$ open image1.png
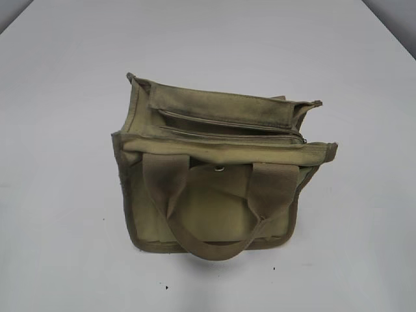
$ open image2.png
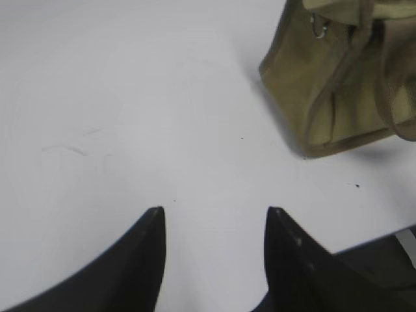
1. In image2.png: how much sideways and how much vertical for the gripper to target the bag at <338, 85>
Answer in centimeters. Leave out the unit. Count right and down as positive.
[+13, -1]
